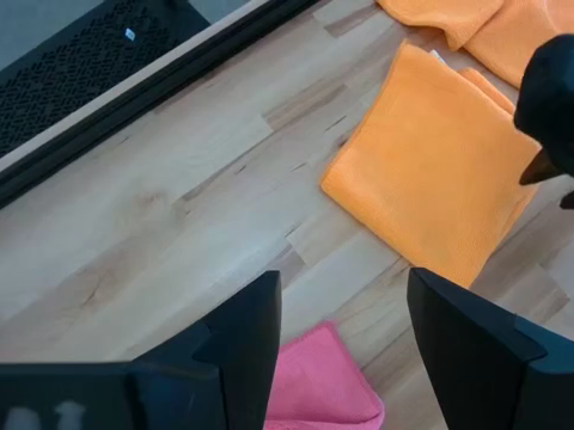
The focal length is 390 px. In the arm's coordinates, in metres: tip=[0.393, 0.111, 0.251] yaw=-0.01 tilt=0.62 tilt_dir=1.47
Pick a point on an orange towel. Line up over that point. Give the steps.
Orange towel: at (429, 163)
Going straight down, the gripper lands at: (301, 313)
Error right in the image ~ 0.123 m
Error up in the image ~ 0.142 m
Image right, in the arm's axes = (cos(yaw), sin(yaw)) = (cos(-0.01), sin(-0.01)) = (1.000, -0.010)
Image up, in the arm's axes = (-sin(yaw), cos(yaw)) = (0.010, 1.000)
Move = error right * image right + error up * image up = 0.123 * (1.000, -0.010) + 0.142 * (0.010, 1.000) = (0.124, 0.141) m
New position = tip + move = (0.393, 0.111) + (0.124, 0.141) = (0.517, 0.252) m
Distance to move = sqrt(0.124**2 + 0.141**2) = 0.188 m
Lined up before the move (within 0.02 m)? 0.188 >= 0.02, so no
